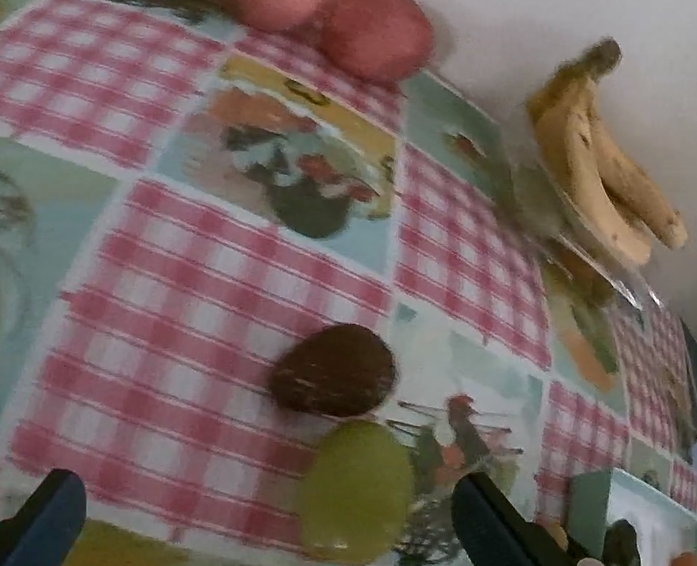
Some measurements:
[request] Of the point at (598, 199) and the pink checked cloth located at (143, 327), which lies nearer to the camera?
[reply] The pink checked cloth located at (143, 327).
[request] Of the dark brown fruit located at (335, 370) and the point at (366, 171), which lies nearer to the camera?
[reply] The dark brown fruit located at (335, 370).
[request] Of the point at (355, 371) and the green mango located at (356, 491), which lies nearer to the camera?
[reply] The green mango located at (356, 491).
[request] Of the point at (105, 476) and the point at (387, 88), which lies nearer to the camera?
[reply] The point at (105, 476).
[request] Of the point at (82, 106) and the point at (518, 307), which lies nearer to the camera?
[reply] The point at (82, 106).
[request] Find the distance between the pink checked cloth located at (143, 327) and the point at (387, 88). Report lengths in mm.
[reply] 261 mm.
